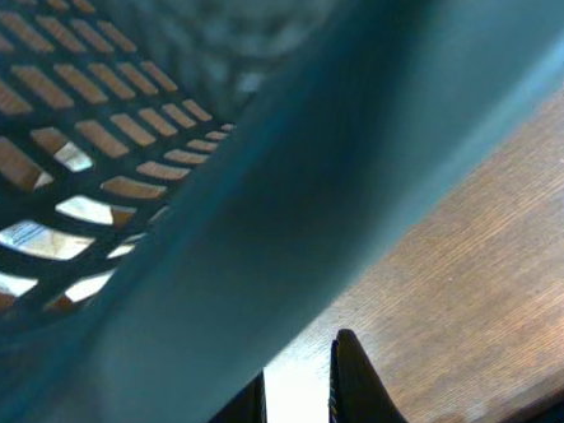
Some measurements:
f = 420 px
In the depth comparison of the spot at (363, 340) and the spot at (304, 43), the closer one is the spot at (304, 43).
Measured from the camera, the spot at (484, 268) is 12.0 inches away.
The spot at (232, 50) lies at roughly 11.2 inches from the camera.
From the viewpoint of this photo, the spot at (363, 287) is 13.1 inches away.
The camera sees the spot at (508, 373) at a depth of 12.7 inches.
